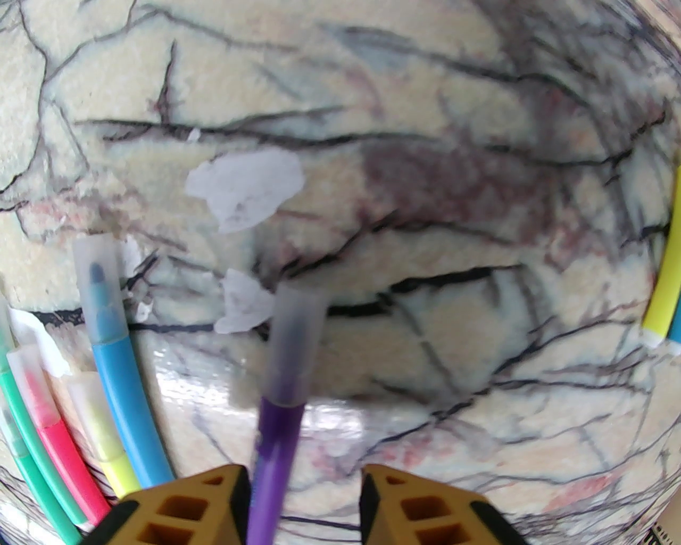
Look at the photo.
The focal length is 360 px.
**Question:** How far is the spot at (181, 157) from where the picture was taken? (Unit: centimeters) Use a full sentence.
**Answer:** The spot at (181, 157) is at a depth of 10.4 centimeters.

**Question:** The capped purple pen near (275, 441) closer than 14 centimeters to the lens?
**Answer:** yes

**Question:** I'd like to know the distance between the capped purple pen near (275, 441) and the spot at (280, 127). (Unit: centimeters) Use a full sentence.
**Answer:** Going straight from the capped purple pen near (275, 441) to the spot at (280, 127) covers 9.9 centimeters.

**Question:** What depth does the camera see the spot at (320, 287) at? (Unit: centimeters) Use a full sentence.
**Answer:** In camera coordinates, the spot at (320, 287) has a depth of 10.9 centimeters.

**Question:** Guess how far the spot at (326, 220) is from the lens. (Unit: centimeters) Use a full sentence.
**Answer:** The estimated depth of the spot at (326, 220) from the camera is 10.6 centimeters.

**Question:** Estimate, in the real 3D scene, the distance from the spot at (320, 287) to the spot at (143, 481). (Unit: centimeters) Use a full sentence.
**Answer:** The spot at (320, 287) and the spot at (143, 481) are 10.3 centimeters apart.

